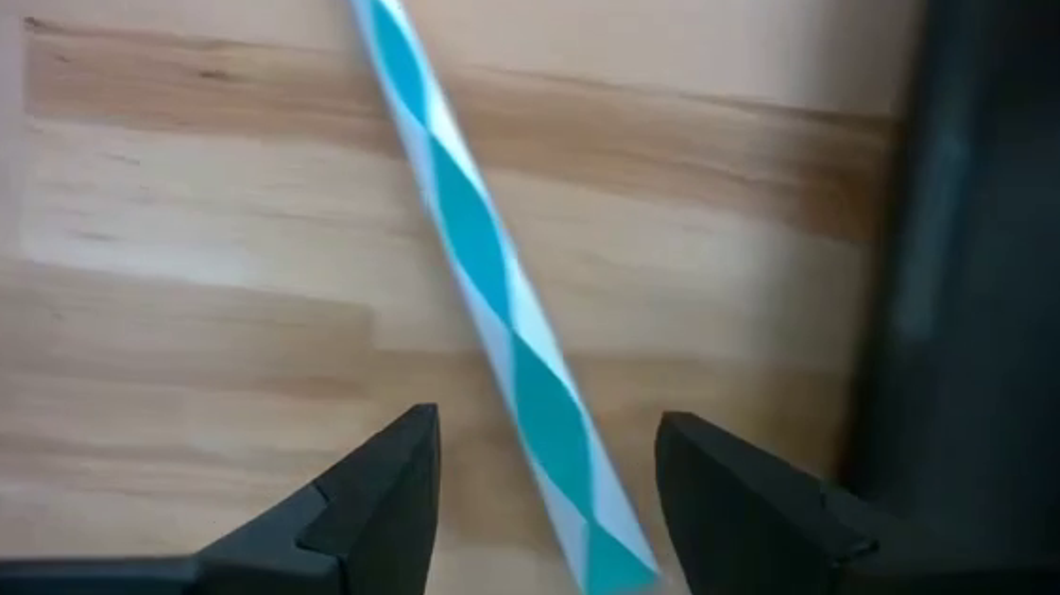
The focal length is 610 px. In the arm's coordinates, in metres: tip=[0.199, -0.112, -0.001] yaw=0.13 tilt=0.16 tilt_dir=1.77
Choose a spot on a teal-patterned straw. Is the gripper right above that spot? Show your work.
Teal-patterned straw: pixel (598, 529)
Going straight down, the gripper lands at: (549, 431)
Gap right in the image ≈ 0.009 m
Gap up in the image ≈ -0.017 m
Image right, in the arm's axes = (cos(yaw), sin(yaw)) = (cos(0.13), sin(0.13)) = (0.992, 0.130)
Image up, in the arm's axes = (-sin(yaw), cos(yaw)) = (-0.130, 0.992)
Move = gap right × image right + gap up × image up = 0.009 × (0.992, 0.130) + (-0.017) × (-0.130, 0.992) = (0.011, -0.016) m
New position = tip + move = (0.199, -0.112) + (0.011, -0.016) = (0.210, -0.128) m
Distance to move = √(0.011² + (-0.016)²) = 0.019 m
Lined up (within 0.02 m)? 0.019 < 0.02, so yes
